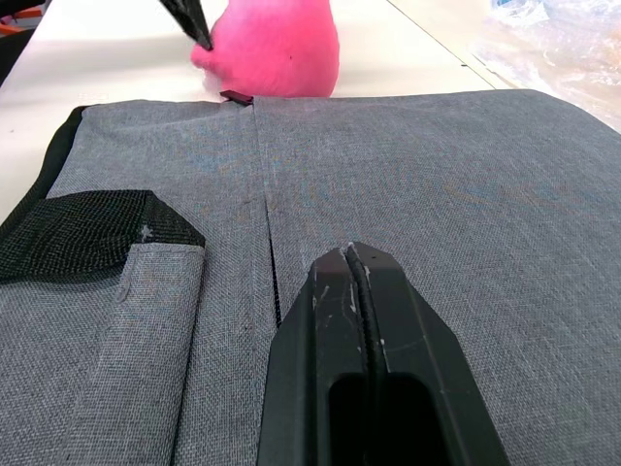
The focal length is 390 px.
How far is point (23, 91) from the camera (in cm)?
24.9
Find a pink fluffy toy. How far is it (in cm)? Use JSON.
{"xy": [268, 48], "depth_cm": 19.9}
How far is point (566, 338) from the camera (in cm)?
9.5
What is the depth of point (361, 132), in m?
0.164
